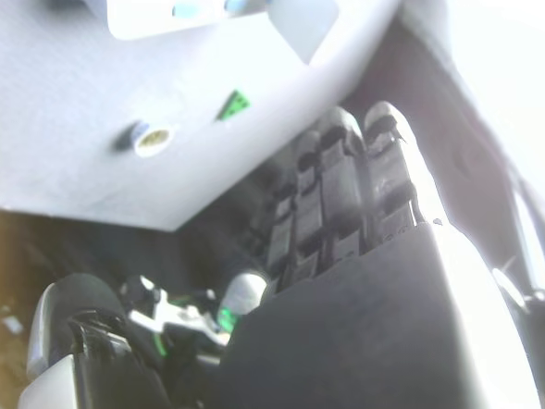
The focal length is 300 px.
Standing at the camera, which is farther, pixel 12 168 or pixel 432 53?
pixel 432 53

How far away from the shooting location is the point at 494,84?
56.8 centimetres

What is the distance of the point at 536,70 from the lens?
0.486m

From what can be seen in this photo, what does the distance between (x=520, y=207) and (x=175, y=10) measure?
70.8 centimetres

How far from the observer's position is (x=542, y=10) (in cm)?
41.4

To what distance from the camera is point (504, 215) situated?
61.1 centimetres

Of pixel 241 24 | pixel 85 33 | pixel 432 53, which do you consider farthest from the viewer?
pixel 432 53

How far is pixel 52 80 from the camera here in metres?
0.225

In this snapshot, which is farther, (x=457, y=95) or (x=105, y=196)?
(x=457, y=95)

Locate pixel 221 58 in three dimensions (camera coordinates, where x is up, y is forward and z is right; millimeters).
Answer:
(153, 338, -53)

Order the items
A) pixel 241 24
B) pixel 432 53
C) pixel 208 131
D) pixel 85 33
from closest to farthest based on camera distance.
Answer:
pixel 85 33 → pixel 241 24 → pixel 208 131 → pixel 432 53

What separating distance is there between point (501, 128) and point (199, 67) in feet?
2.109

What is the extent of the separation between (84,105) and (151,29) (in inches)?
4.10

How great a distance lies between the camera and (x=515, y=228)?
581 mm

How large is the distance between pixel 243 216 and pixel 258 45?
52.5cm

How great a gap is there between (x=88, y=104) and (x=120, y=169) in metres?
0.129

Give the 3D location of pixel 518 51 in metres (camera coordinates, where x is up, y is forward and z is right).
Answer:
(0.257, 0.484, 0.410)

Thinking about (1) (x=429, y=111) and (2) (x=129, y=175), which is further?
(1) (x=429, y=111)

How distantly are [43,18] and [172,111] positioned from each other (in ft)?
0.559

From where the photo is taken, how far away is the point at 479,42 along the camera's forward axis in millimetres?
526

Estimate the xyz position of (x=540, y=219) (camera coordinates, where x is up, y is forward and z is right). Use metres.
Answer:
(-0.030, 0.585, 0.561)

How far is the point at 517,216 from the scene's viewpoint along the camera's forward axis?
586 millimetres

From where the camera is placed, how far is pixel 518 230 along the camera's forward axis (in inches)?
22.38
